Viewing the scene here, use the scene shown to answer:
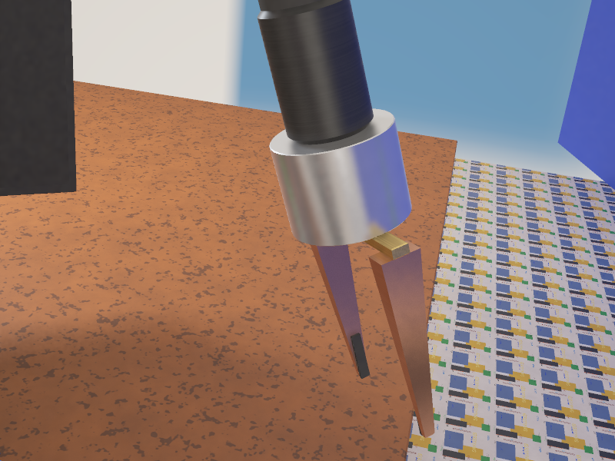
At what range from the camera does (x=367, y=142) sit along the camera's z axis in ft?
1.19

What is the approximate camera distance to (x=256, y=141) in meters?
1.73

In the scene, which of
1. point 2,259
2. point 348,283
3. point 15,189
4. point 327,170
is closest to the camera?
point 327,170

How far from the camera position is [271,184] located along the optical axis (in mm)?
1504

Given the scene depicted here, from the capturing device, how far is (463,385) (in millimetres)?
2553

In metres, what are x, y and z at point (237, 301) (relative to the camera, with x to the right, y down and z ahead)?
(-0.097, 0.099, 1.079)

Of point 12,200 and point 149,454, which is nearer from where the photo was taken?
point 149,454

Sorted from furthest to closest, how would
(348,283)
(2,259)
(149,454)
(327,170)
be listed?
(2,259)
(149,454)
(348,283)
(327,170)

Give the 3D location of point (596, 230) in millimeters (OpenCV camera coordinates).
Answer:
(1456, -2, 3905)

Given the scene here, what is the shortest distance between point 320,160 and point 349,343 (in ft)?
0.51

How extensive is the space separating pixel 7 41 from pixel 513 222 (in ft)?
10.80

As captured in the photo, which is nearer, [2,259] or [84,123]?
[2,259]

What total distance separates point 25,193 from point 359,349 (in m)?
0.66

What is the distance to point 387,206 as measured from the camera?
379mm

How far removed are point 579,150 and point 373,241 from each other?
4.92 meters

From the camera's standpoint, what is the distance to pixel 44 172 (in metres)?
0.99

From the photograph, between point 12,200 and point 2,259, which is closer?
point 2,259

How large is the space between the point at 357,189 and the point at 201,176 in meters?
1.16

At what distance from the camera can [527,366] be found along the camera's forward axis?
8.847ft

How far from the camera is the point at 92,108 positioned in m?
1.84

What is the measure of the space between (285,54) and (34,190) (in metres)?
0.73

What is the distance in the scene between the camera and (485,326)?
292.0 centimetres

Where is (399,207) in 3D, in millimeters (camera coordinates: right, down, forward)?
(46, -11, 386)
